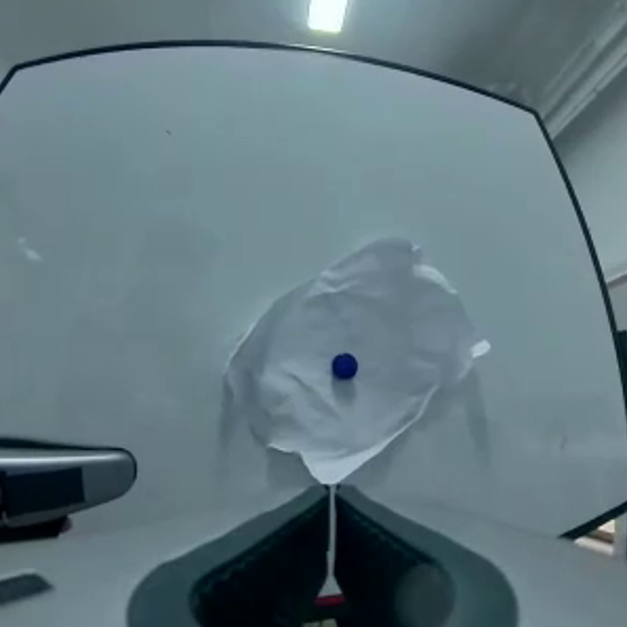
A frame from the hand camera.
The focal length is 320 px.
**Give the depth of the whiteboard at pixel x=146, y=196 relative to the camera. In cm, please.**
Somewhere near 36.3 centimeters.

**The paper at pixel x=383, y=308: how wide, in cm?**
Around 20.8 centimeters, I'd say.

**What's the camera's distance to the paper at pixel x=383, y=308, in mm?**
I'd say 383 millimeters.

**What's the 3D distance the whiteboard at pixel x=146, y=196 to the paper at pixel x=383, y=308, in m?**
roughly 0.341 meters

